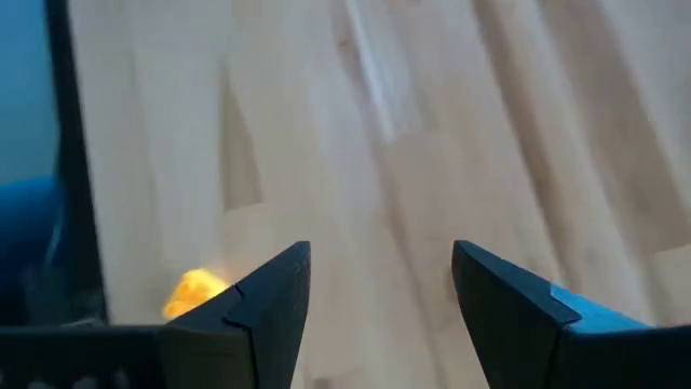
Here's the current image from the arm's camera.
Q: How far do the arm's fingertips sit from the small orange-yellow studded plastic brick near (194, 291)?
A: 16.9 cm
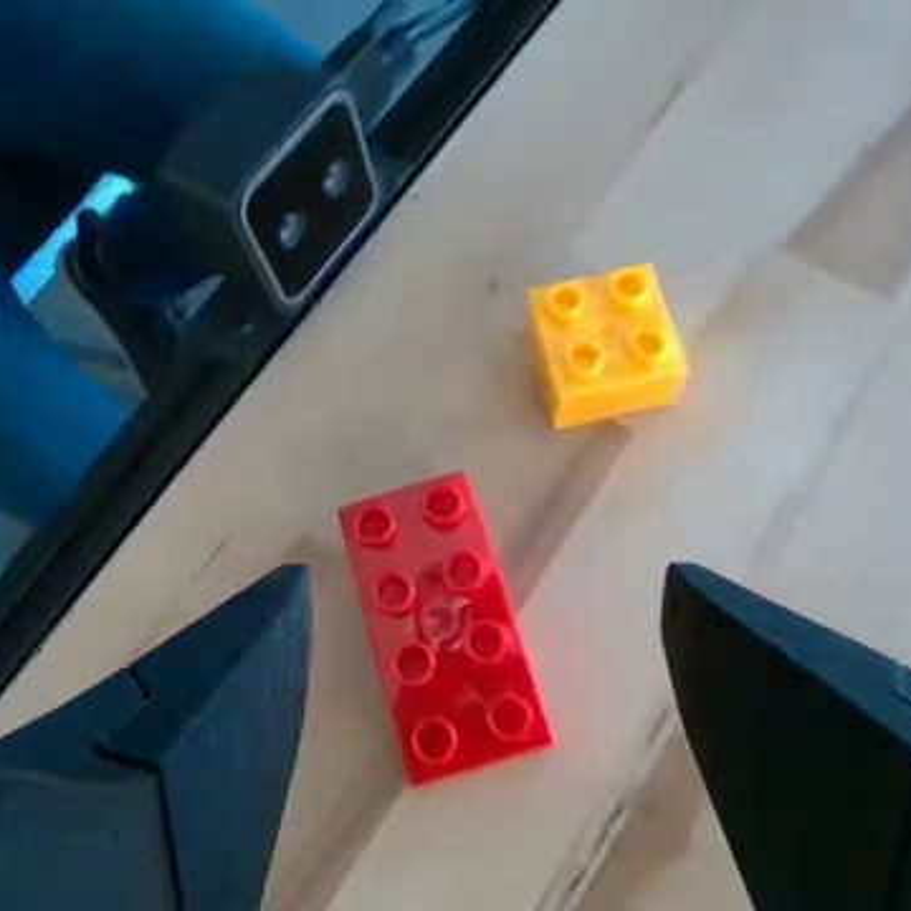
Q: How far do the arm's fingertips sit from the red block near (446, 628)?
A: 7.2 cm
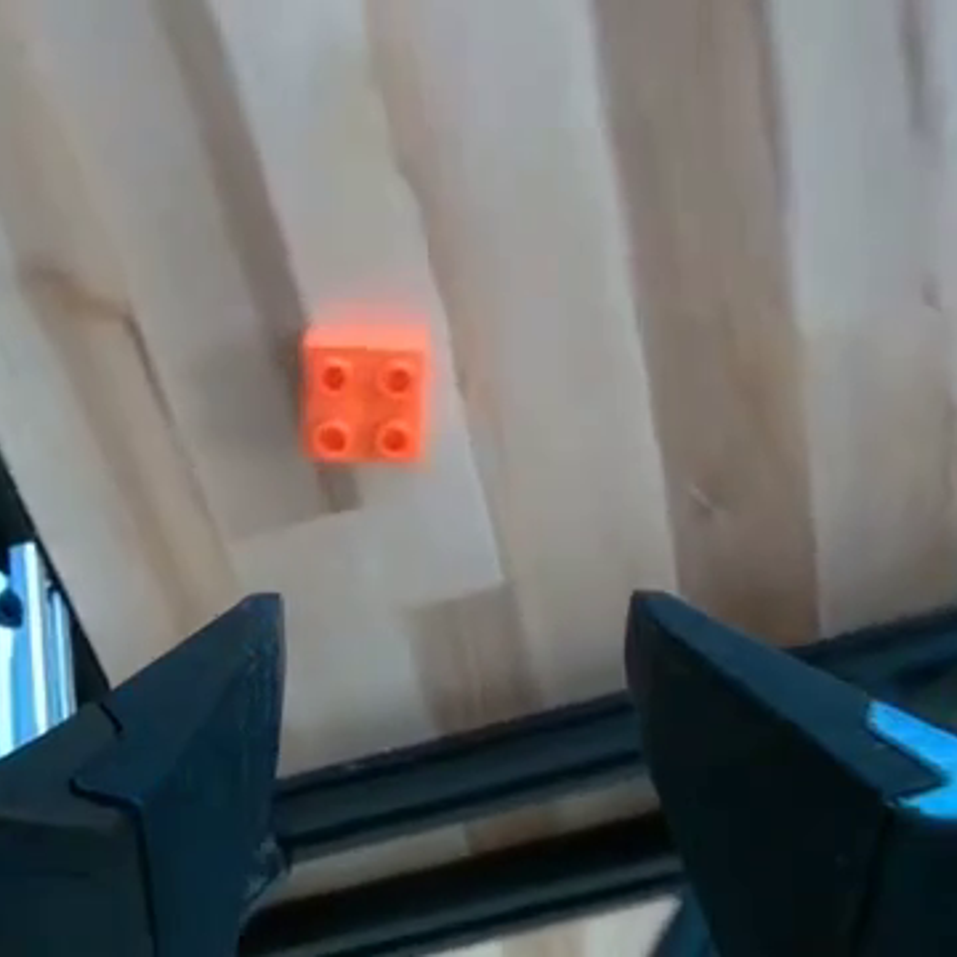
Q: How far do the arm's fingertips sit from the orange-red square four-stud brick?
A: 12.2 cm
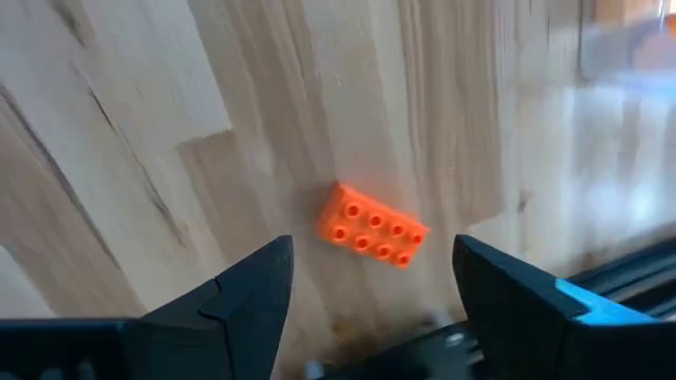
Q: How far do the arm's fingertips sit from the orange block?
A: 10.0 cm
